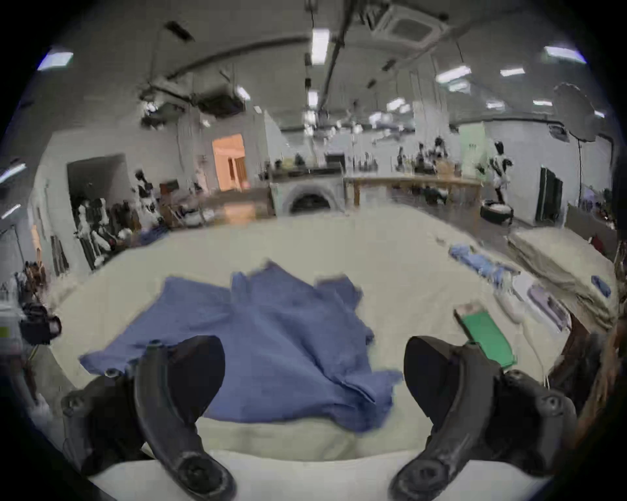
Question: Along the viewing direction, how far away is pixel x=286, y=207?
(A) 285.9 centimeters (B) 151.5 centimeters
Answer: B

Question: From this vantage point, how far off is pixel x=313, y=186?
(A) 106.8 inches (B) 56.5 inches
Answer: B

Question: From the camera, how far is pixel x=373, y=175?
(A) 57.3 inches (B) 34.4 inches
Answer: A

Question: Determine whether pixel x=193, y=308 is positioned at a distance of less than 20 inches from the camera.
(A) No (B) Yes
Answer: B

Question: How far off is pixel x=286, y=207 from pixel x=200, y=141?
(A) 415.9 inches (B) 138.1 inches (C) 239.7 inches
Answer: C

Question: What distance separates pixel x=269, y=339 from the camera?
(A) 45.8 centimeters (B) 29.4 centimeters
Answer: B

